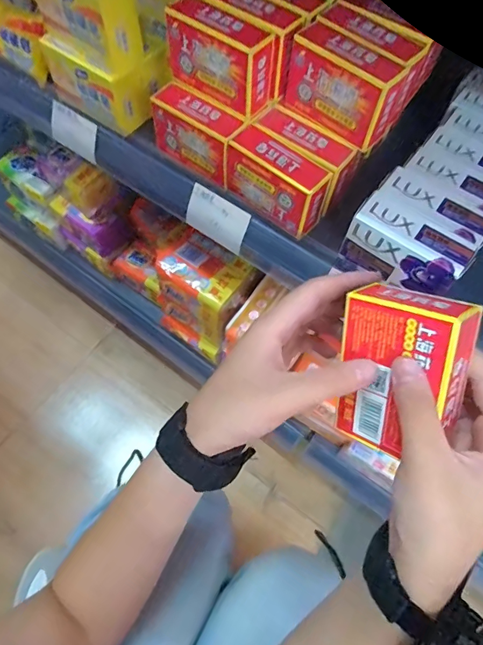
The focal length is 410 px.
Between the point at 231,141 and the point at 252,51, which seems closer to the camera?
the point at 252,51

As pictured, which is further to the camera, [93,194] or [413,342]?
[93,194]

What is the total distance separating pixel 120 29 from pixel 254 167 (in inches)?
6.66

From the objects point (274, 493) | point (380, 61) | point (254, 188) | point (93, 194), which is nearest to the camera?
point (380, 61)

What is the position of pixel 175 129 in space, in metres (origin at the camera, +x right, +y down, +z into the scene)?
(-0.063, -0.183, 0.388)

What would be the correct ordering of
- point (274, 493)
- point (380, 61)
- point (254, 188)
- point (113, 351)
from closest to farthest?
point (380, 61) < point (254, 188) < point (274, 493) < point (113, 351)

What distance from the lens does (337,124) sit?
0.352 m

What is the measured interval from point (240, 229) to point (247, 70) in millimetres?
135

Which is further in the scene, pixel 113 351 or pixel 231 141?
pixel 113 351

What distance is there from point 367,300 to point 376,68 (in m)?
0.205

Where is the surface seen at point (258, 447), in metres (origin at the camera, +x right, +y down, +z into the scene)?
(0.031, 0.230, 0.751)

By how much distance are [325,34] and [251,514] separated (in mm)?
702

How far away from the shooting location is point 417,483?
0.199 m

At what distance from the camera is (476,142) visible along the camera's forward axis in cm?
36.2

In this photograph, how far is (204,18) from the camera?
32.9 centimetres

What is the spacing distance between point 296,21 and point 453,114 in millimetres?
165

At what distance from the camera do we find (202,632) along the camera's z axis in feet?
1.321

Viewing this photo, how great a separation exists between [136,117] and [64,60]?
81mm

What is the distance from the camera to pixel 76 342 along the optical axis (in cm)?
85.0

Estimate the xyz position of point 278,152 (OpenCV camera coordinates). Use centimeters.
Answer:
(3.2, -14.5, 35.0)

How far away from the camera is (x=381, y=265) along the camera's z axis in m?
0.336

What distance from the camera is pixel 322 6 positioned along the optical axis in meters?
0.344

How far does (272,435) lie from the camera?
25.98 inches
